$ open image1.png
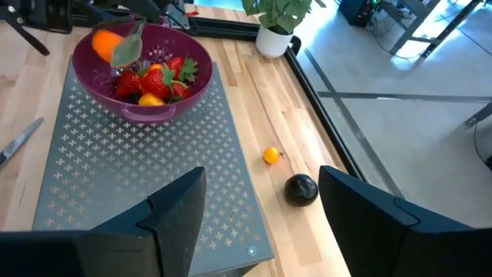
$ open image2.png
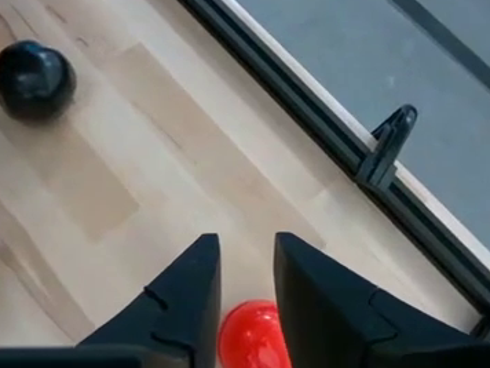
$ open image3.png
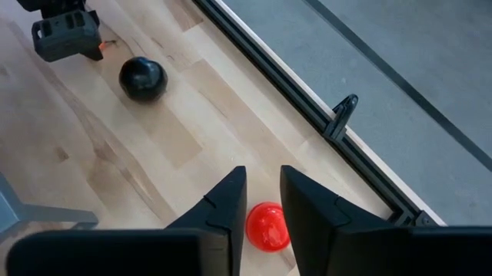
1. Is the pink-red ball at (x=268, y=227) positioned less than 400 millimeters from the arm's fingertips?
yes
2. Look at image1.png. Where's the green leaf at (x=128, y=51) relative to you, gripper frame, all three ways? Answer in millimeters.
145 millimeters to the left; 47 millimeters up; 207 millimeters forward
